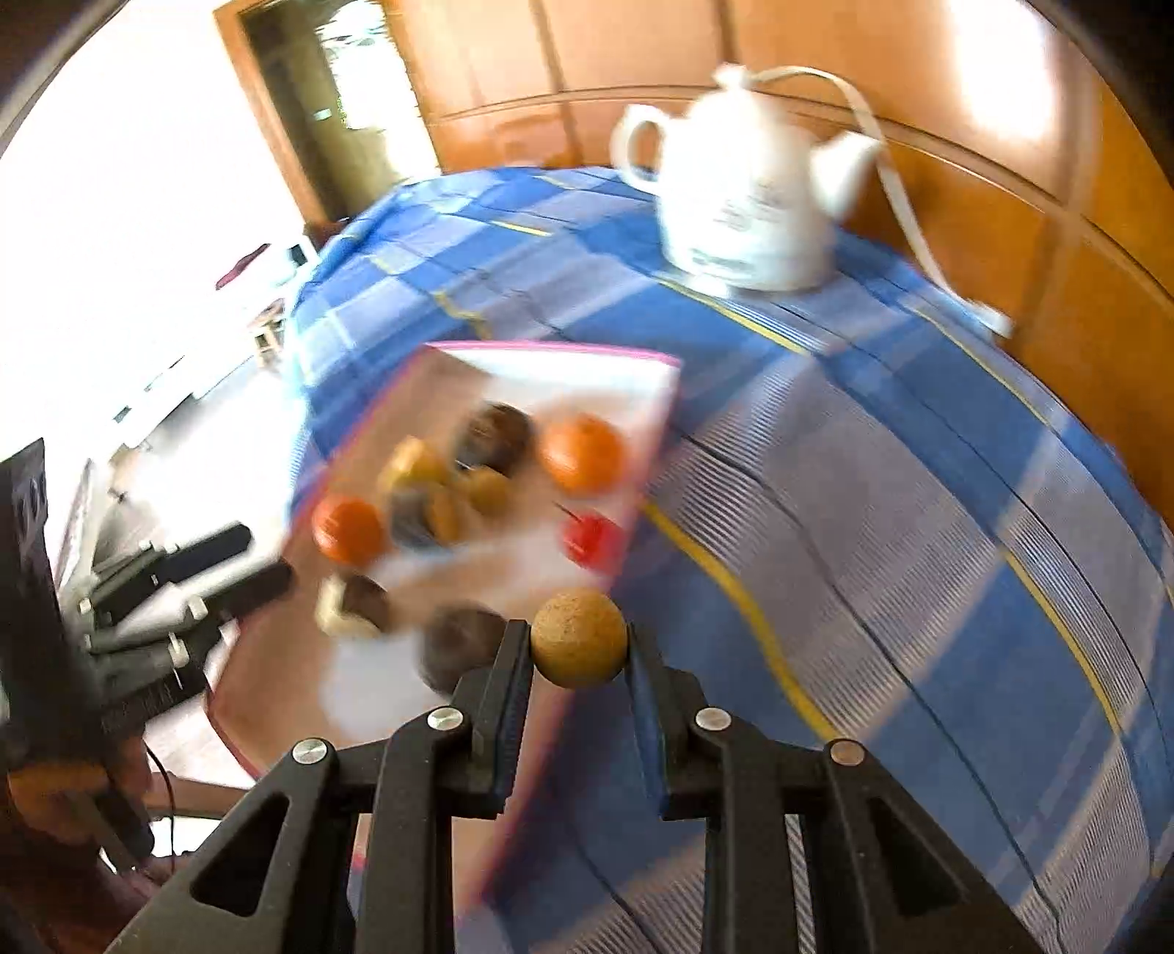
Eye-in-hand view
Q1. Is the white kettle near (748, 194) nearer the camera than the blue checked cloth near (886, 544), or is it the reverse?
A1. the blue checked cloth

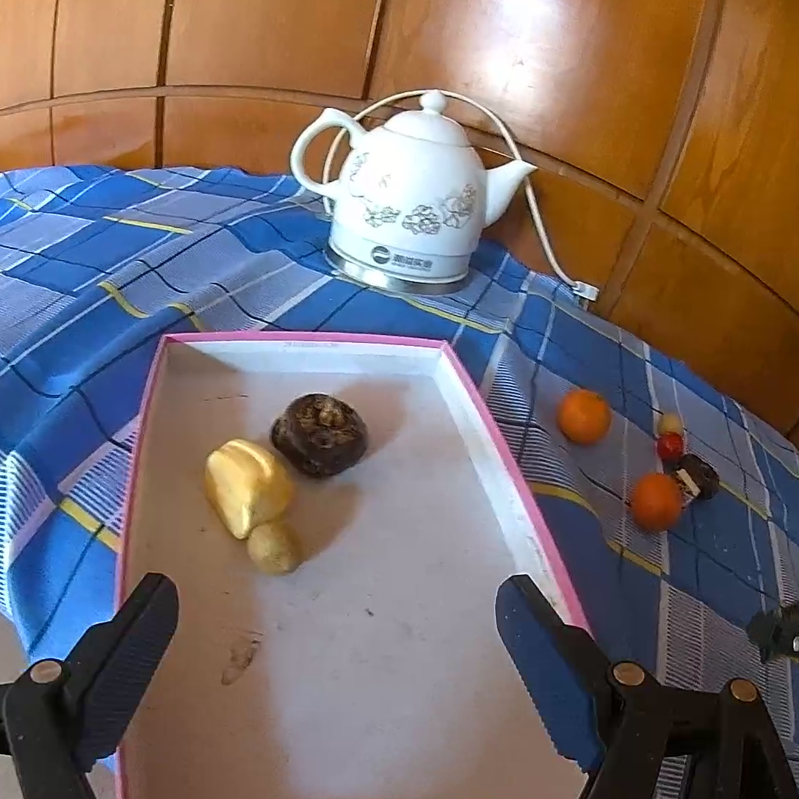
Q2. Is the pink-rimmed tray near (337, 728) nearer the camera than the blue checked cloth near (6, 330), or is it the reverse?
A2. the pink-rimmed tray

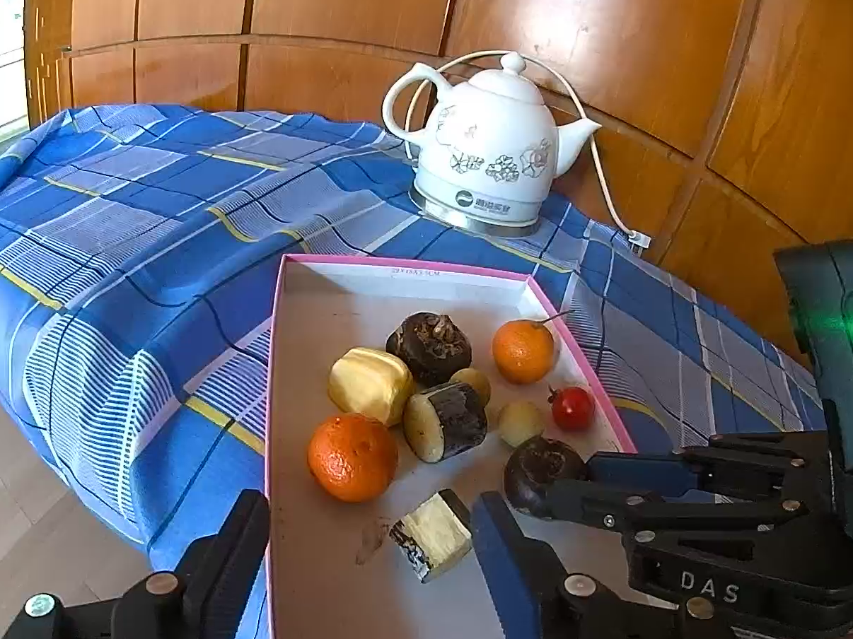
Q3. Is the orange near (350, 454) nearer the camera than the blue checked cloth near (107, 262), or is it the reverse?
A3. the orange

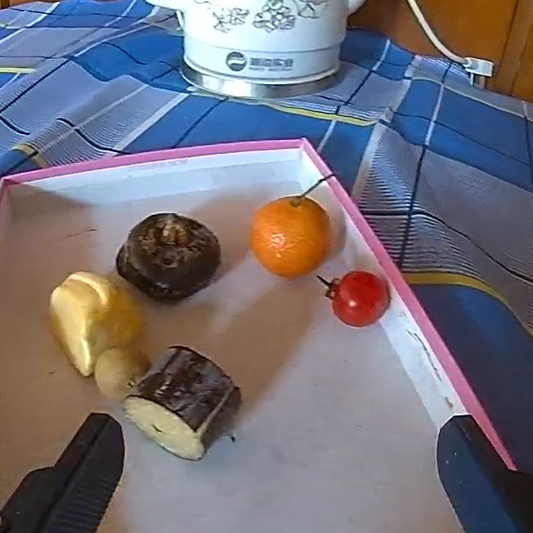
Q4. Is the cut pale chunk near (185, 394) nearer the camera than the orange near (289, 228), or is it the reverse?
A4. the cut pale chunk

